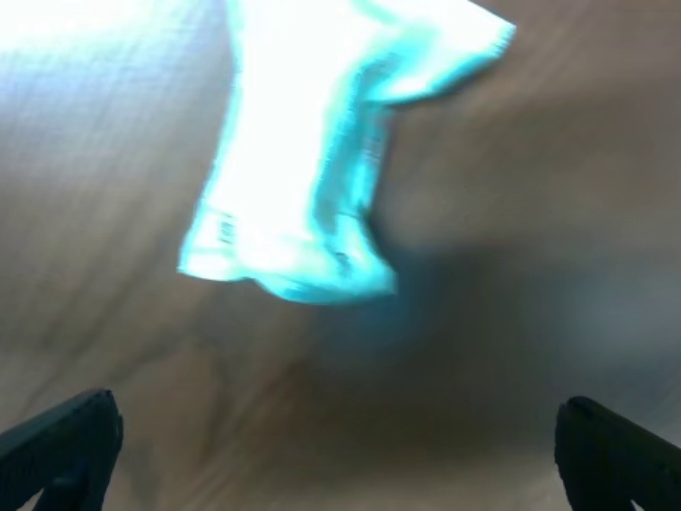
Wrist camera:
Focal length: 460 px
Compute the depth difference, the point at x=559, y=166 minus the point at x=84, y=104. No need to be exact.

~3 centimetres.

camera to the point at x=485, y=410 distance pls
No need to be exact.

~25 centimetres.

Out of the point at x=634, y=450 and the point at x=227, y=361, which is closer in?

The point at x=634, y=450.

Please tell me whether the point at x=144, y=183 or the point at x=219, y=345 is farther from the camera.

The point at x=219, y=345.

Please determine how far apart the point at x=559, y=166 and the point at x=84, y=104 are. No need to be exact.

~19 centimetres.

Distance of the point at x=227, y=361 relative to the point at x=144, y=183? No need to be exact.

~9 centimetres.

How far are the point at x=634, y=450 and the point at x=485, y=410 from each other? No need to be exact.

~19 centimetres.

